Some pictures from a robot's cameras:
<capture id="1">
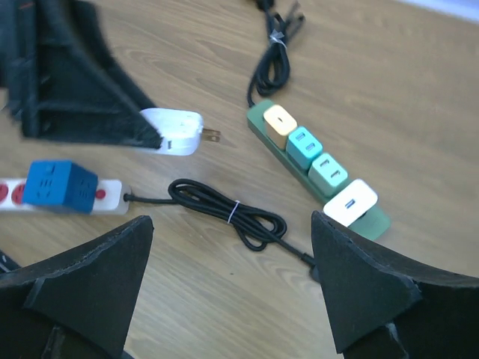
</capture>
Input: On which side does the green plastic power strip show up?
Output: Right
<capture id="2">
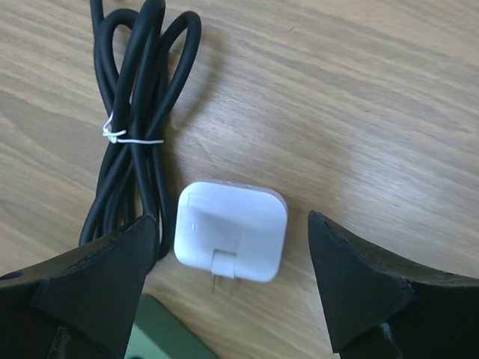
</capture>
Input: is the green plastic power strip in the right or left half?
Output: Left
